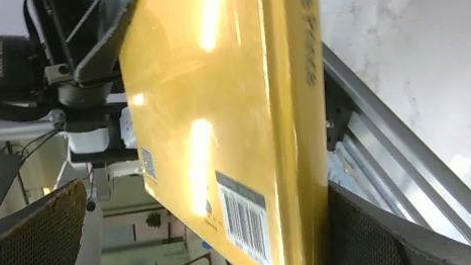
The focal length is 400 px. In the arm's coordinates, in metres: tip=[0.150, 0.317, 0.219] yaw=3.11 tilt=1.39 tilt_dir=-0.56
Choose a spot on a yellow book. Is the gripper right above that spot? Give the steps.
Yellow book: pixel (221, 62)
Where the gripper would land: (223, 181)
Gap right in the picture ≈ 0.005 m
Gap up in the picture ≈ 0.047 m
Picture right, in the arm's axes = (cos(yaw), sin(yaw)) = (cos(3.11), sin(3.11)) = (-1.000, 0.032)
Picture up, in the arm's axes = (-sin(yaw), cos(yaw)) = (-0.032, -1.000)
Move = gap right × picture right + gap up × picture up = 0.005 × (-1.000, 0.032) + 0.047 × (-0.032, -1.000) = (-0.007, -0.047) m
Goal = tip + move = (0.150, 0.317) + (-0.007, -0.047) = (0.143, 0.270) m
Distance to move = √((-0.007)² + (-0.047)²) = 0.048 m
Lined up (within 0.02 m)? 0.048 ≥ 0.02, so no
